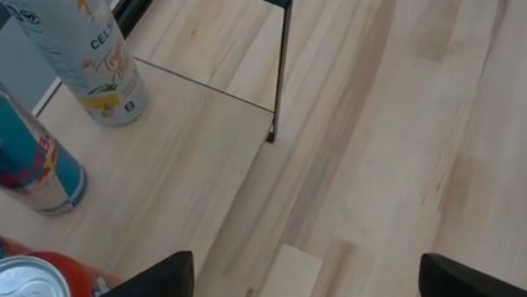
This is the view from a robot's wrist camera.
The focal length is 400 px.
The TCP, moving up or down in the tool frame to center on the tall silver can located at column 61, row 12, needs to go 0.08 m up.
The TCP, moving up or down in the tool frame to center on the red aluminium drink can located at column 39, row 284, needs to go 0.05 m down.
Relative to the jaws, the side-to-side position of the tall silver can located at column 61, row 12 is 0.14 m left.
Compared with the jaws, the red aluminium drink can located at column 39, row 284 is off to the left.
Counting only the direction the gripper points, the tall silver can located at column 61, row 12 is ahead of the jaw tips by 0.16 m.
